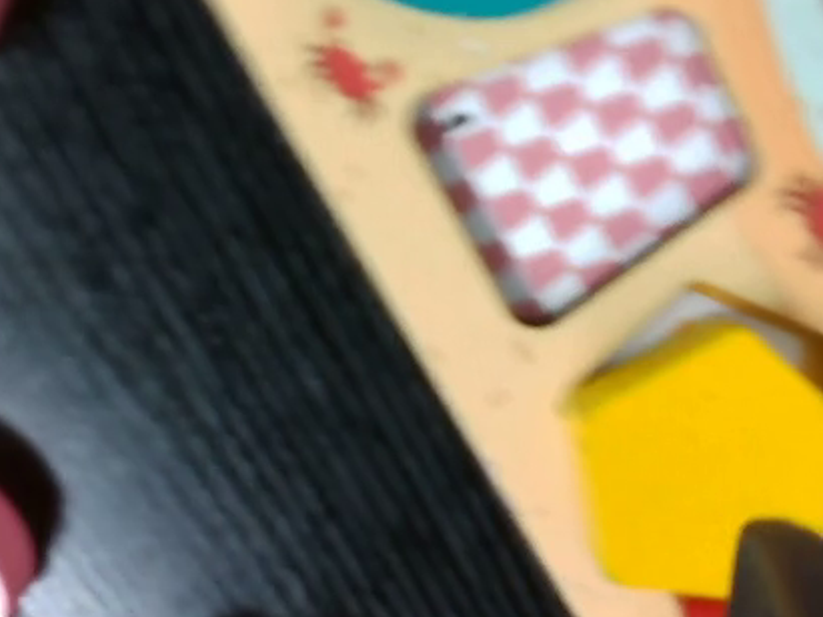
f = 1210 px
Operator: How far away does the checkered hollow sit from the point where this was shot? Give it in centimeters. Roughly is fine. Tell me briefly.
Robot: 15 cm or so.
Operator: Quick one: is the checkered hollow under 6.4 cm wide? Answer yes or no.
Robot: yes
